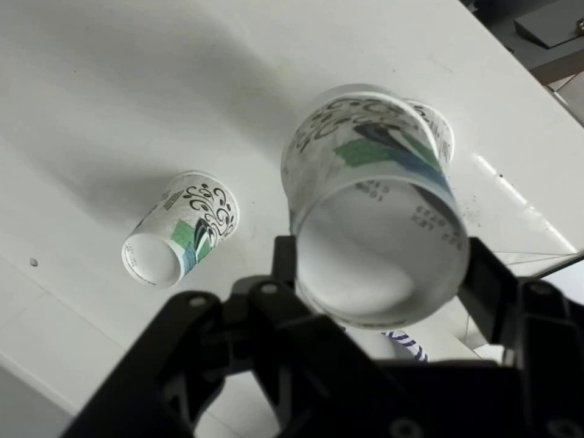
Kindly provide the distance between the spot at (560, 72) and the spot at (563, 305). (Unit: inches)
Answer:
14.4 in
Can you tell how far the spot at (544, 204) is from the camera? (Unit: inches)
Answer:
16.3 in
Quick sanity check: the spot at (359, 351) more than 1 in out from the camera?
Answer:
yes
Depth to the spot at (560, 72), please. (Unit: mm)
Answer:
401 mm
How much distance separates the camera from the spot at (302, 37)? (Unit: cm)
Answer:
39.5 cm
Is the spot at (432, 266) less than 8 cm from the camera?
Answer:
no
